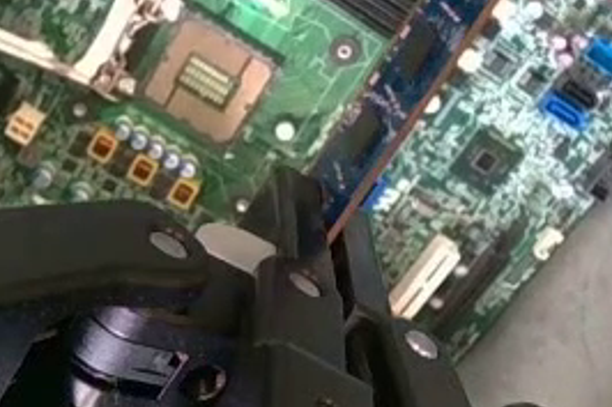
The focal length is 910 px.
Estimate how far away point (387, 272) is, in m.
0.386
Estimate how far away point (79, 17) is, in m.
0.343
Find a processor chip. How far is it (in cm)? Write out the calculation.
Location: (212, 77)
Opposite edges: (164, 54), (253, 107)
Apparent span = sqrt((253 - 164)^2 + (107 - 54)^2) = 104 px
True span ≈ 3.9 cm
Depth = focal length * true span / apparent span = 910 * 3.9 / 104 = 34.1 cm
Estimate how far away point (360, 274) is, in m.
0.140
